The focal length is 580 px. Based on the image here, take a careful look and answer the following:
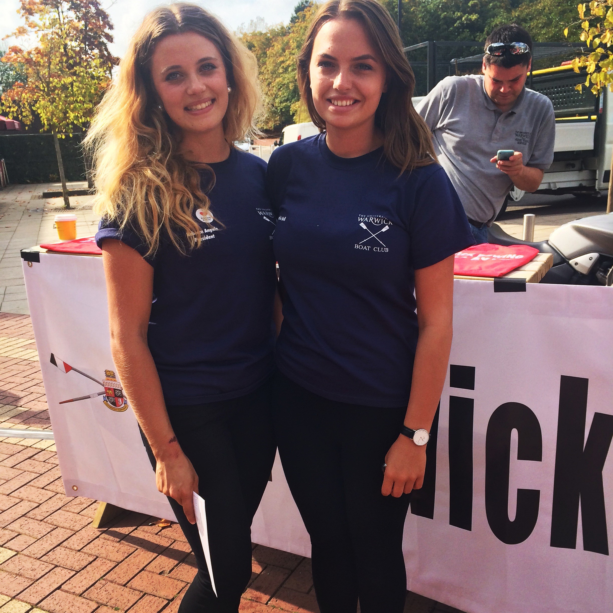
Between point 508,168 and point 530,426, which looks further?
point 508,168

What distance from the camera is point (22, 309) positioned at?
6.85m

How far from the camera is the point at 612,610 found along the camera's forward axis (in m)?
1.87

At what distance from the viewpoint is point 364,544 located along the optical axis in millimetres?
1597

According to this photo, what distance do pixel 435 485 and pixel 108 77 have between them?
55.3ft

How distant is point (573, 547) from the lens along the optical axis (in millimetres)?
1903

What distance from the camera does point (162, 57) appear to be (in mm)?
1651

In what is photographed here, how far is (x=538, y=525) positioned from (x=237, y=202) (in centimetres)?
146

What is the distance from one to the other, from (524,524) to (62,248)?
7.38 feet

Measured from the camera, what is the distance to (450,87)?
302 centimetres

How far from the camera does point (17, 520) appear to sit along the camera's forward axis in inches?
116

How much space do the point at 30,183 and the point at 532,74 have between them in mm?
23897

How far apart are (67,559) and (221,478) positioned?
57.8 inches

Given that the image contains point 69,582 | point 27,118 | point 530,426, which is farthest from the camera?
point 27,118

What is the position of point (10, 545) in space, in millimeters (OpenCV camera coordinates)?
(-1409, 1137, 2744)

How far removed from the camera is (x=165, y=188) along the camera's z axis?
1.55 m

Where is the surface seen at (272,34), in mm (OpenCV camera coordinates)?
(-3394, -27365, 58062)

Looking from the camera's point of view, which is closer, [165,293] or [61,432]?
[165,293]

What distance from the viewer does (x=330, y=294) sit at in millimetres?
1526

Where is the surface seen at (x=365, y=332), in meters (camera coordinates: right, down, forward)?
(0.16, 0.07, 1.53)

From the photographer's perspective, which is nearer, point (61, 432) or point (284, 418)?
point (284, 418)

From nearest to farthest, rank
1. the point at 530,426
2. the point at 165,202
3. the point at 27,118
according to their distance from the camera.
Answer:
the point at 165,202
the point at 530,426
the point at 27,118

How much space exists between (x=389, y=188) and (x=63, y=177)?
16.1m
